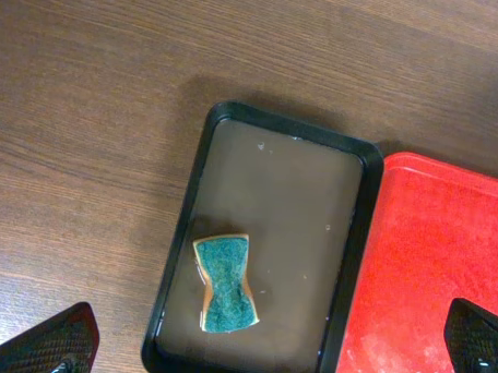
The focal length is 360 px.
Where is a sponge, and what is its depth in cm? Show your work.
Position in the image: (227, 315)
Edges: (220, 235), (230, 331)
Size in the image = √((230 − 220)² + (331 − 235)²) = 97 px
Actual size ≈ 9.3 cm
Distance = focal length × actual size ÷ size in the image = 360 × 9.3 ÷ 97 = 34.5 cm
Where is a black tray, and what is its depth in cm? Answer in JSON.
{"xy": [167, 367], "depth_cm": 34.0}
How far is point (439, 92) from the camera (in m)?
0.43
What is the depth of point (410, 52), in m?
0.43
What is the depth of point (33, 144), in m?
0.35
